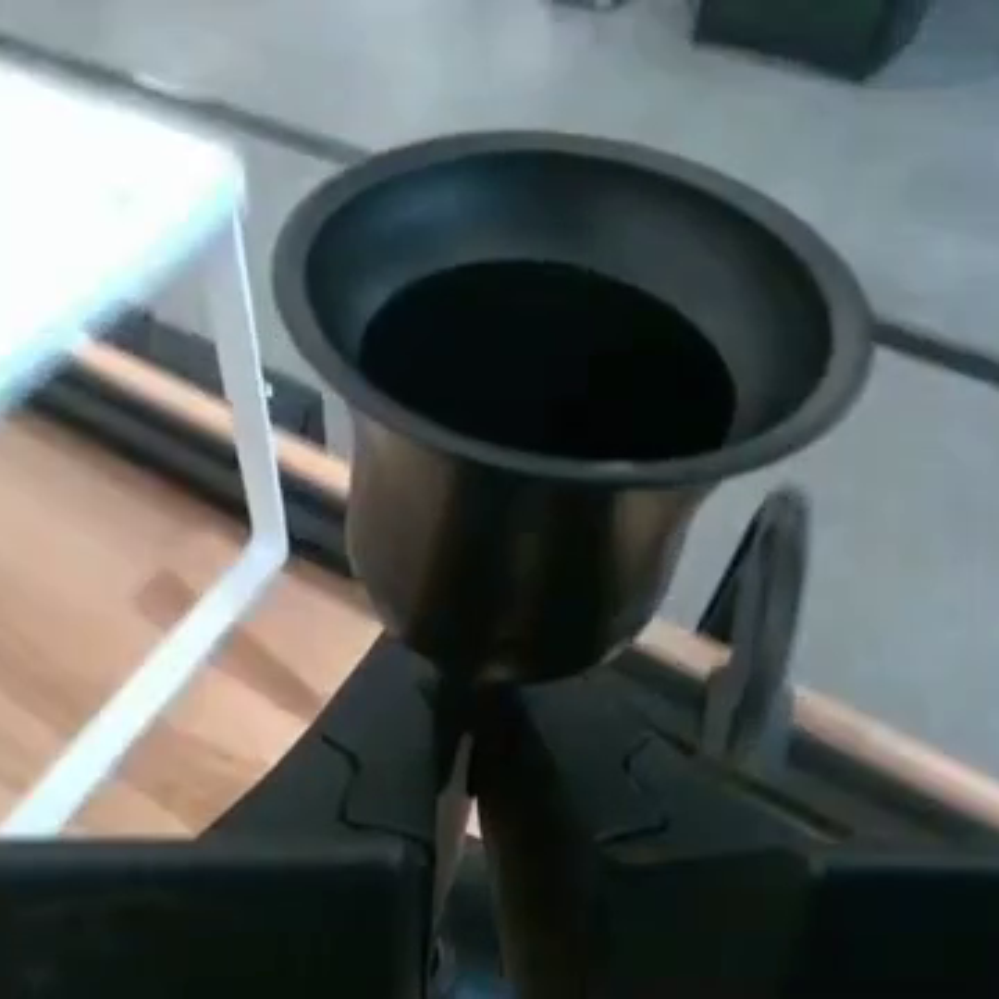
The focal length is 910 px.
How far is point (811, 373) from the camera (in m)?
0.072
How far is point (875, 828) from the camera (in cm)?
24.1
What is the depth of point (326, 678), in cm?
29.1
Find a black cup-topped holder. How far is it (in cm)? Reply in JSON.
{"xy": [561, 376], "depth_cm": 9.4}
